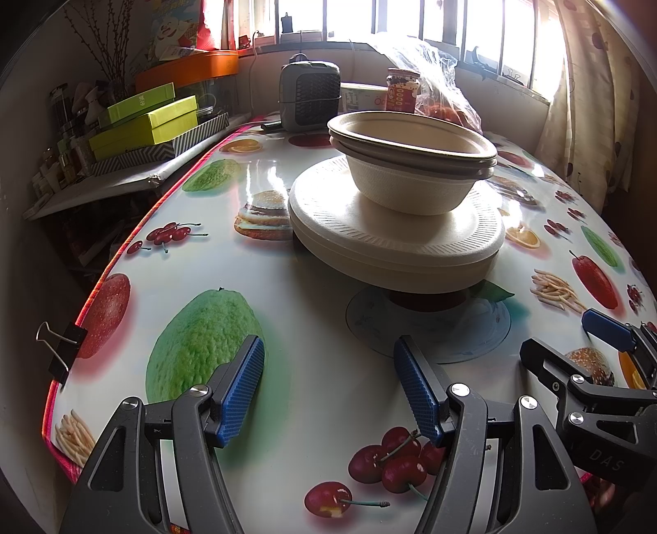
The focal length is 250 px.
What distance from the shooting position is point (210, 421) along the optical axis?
65 mm

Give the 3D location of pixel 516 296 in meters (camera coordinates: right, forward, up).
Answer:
(0.139, 0.147, -0.015)

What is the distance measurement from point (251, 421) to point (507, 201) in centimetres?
34.0

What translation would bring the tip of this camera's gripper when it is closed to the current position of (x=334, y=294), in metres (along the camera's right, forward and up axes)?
(0.004, 0.021, 0.024)

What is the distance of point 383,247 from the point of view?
0.445 ft

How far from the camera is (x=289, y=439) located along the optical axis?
0.307 feet

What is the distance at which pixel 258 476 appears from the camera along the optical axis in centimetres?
8.0

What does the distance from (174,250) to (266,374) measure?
133 mm

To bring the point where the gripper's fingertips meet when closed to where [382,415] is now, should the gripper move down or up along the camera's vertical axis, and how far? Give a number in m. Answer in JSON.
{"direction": "down", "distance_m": 0.029}

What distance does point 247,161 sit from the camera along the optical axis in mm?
300

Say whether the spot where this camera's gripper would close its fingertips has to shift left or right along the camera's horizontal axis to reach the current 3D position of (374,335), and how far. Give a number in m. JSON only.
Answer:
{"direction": "right", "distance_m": 0.026}

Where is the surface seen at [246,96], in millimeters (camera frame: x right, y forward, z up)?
(-246, 601, 549)

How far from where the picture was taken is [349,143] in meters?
0.139

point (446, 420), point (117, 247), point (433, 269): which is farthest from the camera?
point (117, 247)

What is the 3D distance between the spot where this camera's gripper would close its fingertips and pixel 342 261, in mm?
46

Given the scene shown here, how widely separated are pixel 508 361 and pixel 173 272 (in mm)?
231

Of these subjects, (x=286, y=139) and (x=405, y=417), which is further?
(x=286, y=139)

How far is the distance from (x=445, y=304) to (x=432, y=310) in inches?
0.46

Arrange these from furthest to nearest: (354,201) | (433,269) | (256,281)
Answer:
1. (354,201)
2. (256,281)
3. (433,269)

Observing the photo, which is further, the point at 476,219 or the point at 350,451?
the point at 476,219

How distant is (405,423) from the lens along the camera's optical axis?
0.098 m

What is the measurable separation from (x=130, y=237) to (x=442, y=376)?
280 millimetres

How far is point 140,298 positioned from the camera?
14.5 centimetres

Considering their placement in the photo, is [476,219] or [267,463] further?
[476,219]

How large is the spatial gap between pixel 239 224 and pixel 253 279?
66 mm

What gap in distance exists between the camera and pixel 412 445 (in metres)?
0.090

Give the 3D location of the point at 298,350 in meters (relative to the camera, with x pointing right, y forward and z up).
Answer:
(-0.014, 0.126, -0.038)
